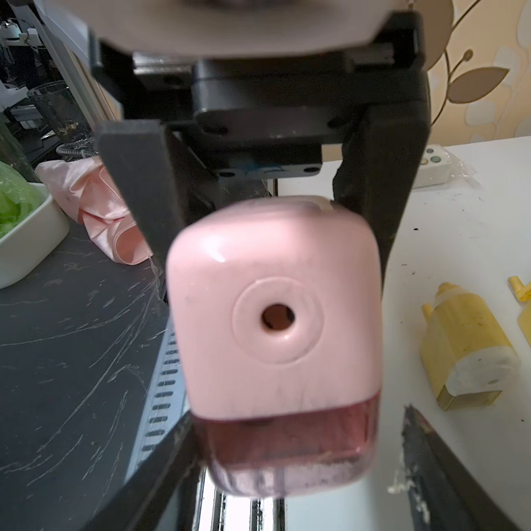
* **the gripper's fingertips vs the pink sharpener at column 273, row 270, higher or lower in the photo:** Lower
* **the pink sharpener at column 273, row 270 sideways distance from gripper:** Left: 0.3 inches
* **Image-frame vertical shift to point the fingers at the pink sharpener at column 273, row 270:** Up
